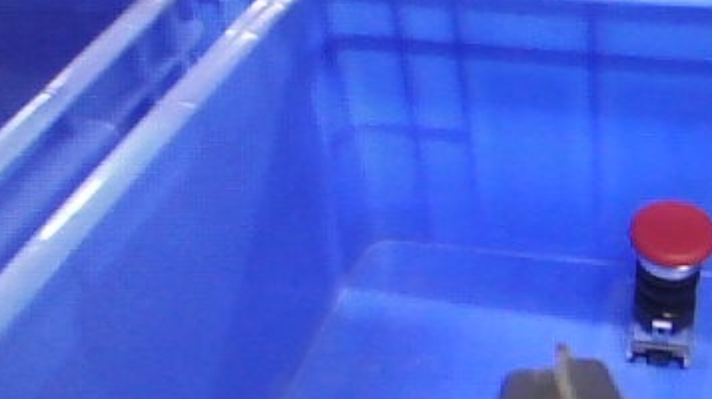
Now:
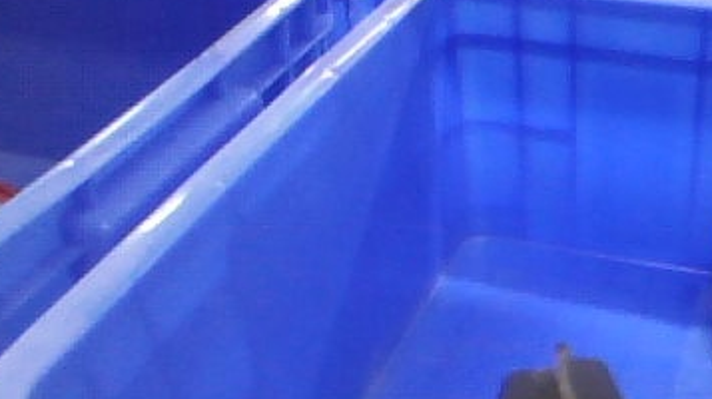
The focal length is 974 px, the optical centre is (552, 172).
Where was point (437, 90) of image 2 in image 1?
[319, 98]
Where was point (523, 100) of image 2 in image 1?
[413, 101]
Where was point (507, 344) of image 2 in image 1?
[414, 356]
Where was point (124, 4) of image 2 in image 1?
out of view
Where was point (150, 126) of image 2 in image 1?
out of view
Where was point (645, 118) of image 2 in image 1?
[540, 114]
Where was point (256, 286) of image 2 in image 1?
[116, 349]
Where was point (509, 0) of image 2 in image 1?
out of view
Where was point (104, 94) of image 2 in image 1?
out of view
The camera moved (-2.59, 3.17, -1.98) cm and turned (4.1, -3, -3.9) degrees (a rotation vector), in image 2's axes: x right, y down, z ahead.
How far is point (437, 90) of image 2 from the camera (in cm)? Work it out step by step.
In image 1: (319, 98)
Lens distortion: small
Corrected for the turn = (319, 98) rotated by (-4.1, 3, 3.9) degrees = (376, 155)
Disparity in y = 155 - 90 = 65 px
Pixels from centre = 155 - 172 = -17 px
Depth = (focal length · move down - pixels from centre · move ahead) / disparity = (974 · 3.17 - (-17) · (-1.98)) / 65 = (3087.58 - 33.66) / 65 = 3053.92 / 65 = 47.0 cm
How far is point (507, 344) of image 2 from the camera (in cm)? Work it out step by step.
In image 1: (414, 356)
Lens distortion: small
Corrected for the turn = (414, 356) rotated by (-4.1, 3, 3.9) degrees = (449, 420)
Disparity in y = 420 - 344 = 76 px
Pixels from centre = 420 - 172 = 248 px
Depth = (focal length · move down - pixels from centre · move ahead) / disparity = (974 · 3.17 - 248 · (-1.98)) / 76 = (3087.58 - (-491.04)) / 76 = 3578.62 / 76 = 47.1 cm
